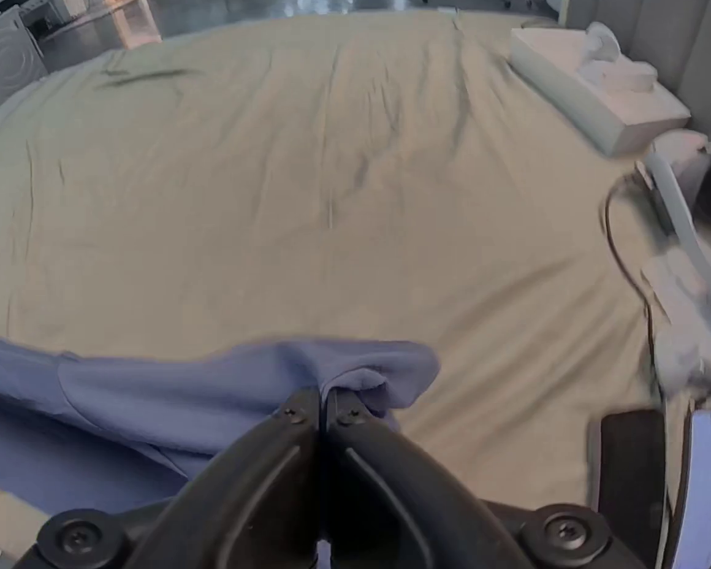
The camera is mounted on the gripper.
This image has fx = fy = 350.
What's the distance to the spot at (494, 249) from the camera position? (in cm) Approximately 31.9 centimetres.
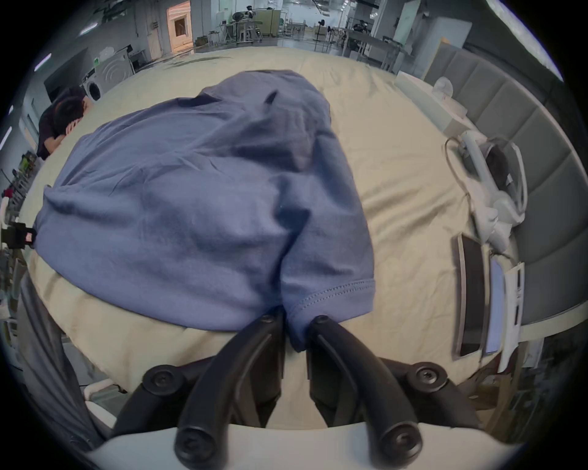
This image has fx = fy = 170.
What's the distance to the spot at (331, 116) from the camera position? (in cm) Approximately 22.2 centimetres.
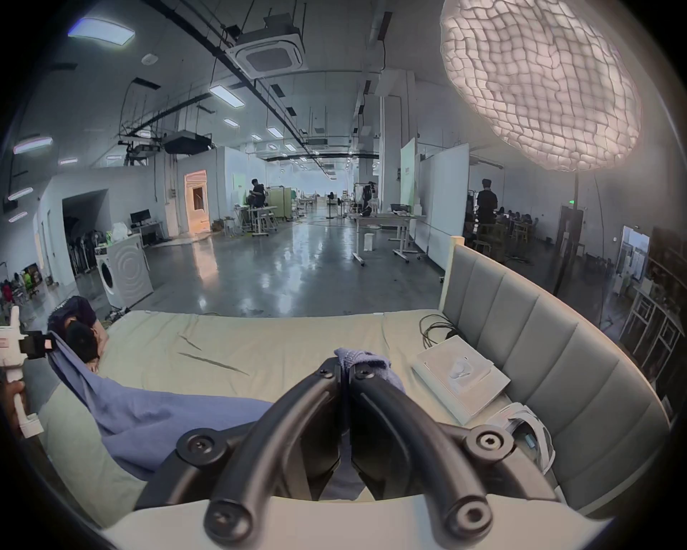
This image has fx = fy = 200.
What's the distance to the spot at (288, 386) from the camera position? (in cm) Approximately 58.0 centimetres.
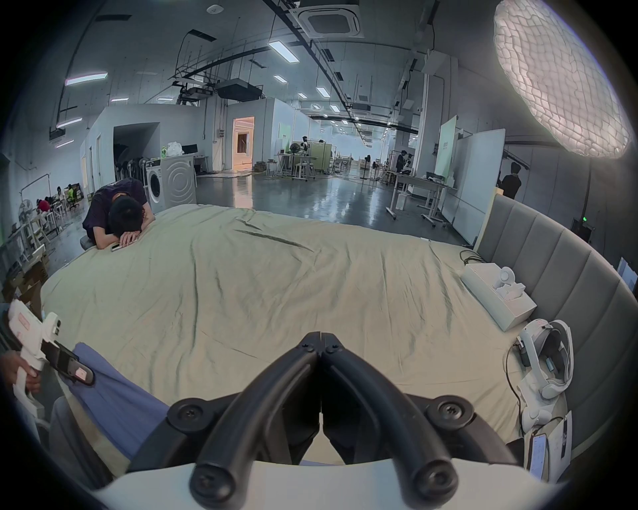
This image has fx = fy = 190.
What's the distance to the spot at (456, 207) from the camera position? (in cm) Approximately 283.4 centimetres.
